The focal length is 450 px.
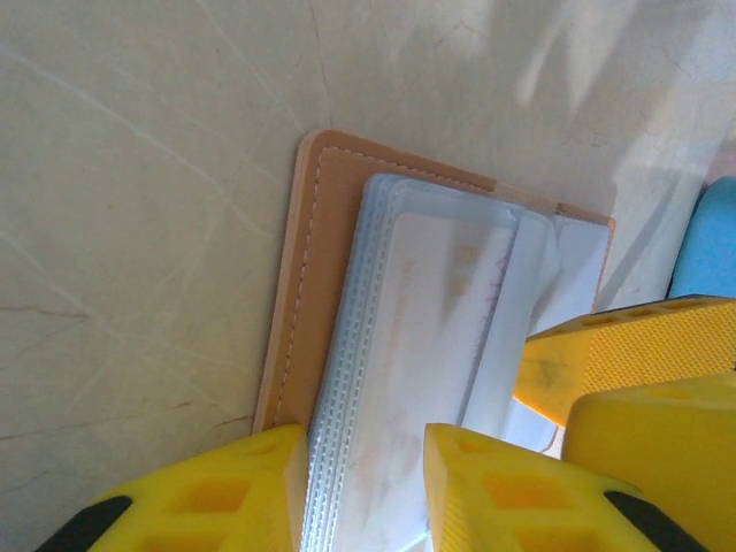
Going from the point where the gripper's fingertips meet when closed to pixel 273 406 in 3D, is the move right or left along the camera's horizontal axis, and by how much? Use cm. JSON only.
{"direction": "left", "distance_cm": 1.8}

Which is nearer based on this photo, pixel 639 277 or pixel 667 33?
pixel 667 33

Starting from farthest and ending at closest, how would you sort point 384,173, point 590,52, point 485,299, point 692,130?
point 692,130 > point 590,52 > point 485,299 > point 384,173

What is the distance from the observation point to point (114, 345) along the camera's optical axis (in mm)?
67

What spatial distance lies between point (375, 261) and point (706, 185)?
1.067ft

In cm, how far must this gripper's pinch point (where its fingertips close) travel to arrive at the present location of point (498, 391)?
5.1

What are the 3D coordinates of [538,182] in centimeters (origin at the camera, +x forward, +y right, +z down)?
(14.2, 5.6, -3.0)

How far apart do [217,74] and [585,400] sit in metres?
0.077

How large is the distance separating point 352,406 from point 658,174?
0.714 feet

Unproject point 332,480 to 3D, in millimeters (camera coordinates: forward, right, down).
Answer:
(93, -6, 42)

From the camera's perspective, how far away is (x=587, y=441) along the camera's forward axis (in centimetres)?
7.2

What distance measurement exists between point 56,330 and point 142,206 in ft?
0.067

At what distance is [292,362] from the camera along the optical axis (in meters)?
0.087

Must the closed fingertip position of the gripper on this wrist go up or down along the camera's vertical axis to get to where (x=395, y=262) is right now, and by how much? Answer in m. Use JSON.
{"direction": "up", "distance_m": 0.038}

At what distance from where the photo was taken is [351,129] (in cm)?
8.6

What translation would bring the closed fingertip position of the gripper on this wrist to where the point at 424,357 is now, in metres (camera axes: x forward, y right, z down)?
(0.009, 0.013, -0.017)

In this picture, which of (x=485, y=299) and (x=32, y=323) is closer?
(x=32, y=323)

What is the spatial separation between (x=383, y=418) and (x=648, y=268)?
229 mm

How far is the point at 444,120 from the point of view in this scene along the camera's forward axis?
0.341 ft

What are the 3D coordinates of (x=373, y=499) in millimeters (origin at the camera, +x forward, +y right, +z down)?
(103, 3, 51)

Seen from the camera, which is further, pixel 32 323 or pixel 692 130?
pixel 692 130

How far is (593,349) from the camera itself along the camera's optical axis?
0.121m

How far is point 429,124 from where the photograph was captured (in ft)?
0.331

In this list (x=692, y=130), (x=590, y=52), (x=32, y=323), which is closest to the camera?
(x=32, y=323)

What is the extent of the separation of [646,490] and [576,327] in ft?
0.227

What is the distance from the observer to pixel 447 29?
0.097 meters

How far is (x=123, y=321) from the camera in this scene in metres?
0.067
